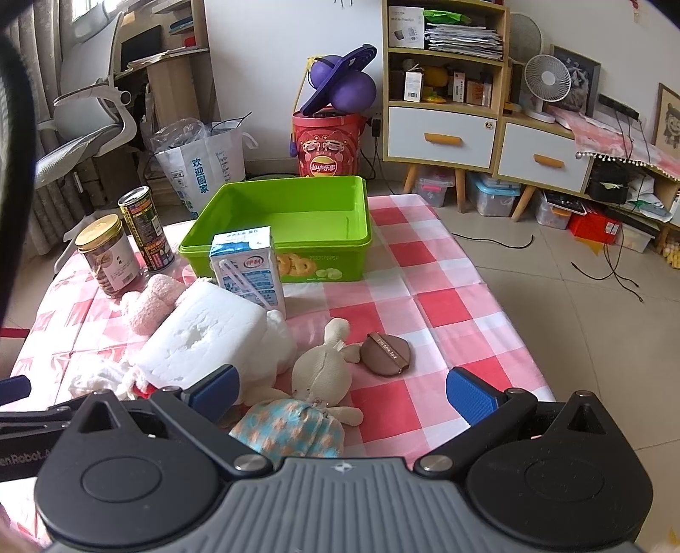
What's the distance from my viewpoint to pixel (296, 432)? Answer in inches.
Roughly 8.3 in from the viewpoint.

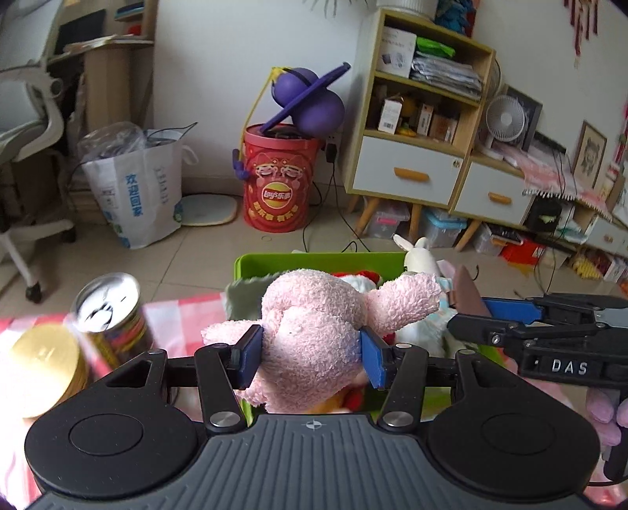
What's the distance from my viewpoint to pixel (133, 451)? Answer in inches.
Roughly 1.7 in from the viewpoint.

